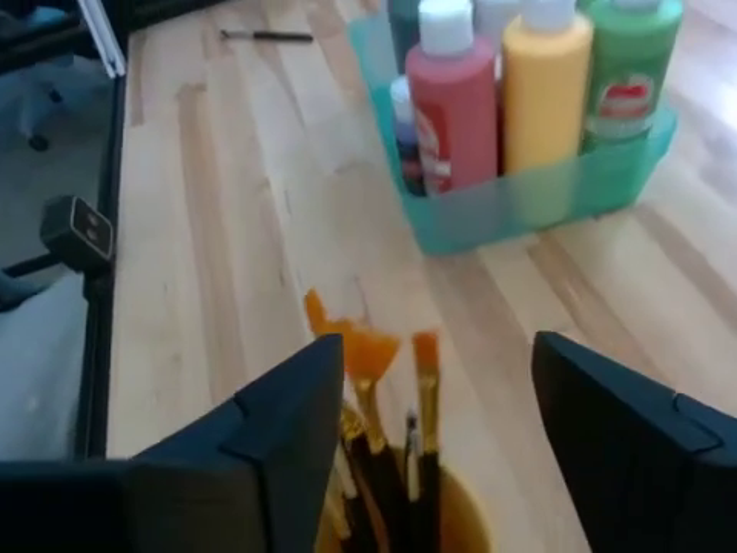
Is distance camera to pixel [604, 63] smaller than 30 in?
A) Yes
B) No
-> A
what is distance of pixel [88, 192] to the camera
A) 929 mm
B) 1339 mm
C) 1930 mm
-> C
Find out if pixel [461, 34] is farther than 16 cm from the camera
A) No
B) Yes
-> B
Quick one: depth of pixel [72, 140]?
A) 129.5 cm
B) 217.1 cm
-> B
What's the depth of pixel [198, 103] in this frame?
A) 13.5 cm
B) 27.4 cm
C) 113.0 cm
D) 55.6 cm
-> D
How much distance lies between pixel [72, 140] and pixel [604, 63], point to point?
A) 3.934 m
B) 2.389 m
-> B
